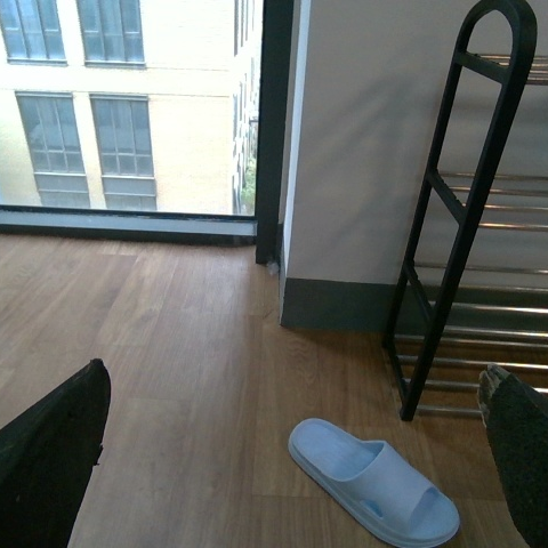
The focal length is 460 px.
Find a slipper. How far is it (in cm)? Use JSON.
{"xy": [370, 480], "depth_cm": 58.2}
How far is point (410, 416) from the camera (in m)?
0.698
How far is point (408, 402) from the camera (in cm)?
67.6
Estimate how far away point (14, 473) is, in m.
0.066
